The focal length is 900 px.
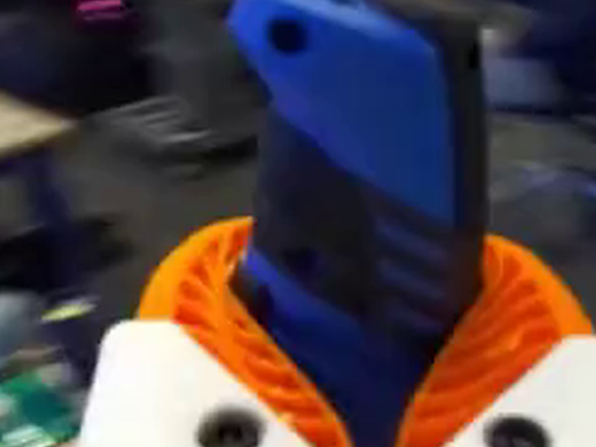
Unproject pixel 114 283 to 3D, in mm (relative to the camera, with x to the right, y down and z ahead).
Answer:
(-634, 206, 3164)

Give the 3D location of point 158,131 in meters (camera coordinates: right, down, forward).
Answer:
(-0.647, -0.432, 4.207)

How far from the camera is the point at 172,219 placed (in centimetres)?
363.8

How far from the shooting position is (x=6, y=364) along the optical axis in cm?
120.5

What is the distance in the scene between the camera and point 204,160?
13.863ft

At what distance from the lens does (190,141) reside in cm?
405.0

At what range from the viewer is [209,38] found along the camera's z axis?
4.171 metres

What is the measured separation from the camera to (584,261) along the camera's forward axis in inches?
121.94

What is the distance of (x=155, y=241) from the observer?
3.452 meters

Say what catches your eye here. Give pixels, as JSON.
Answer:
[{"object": "bright blue thick screwdriver", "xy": [361, 197]}]

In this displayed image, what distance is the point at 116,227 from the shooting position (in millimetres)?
3613

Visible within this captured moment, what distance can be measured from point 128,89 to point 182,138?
3.471 feet
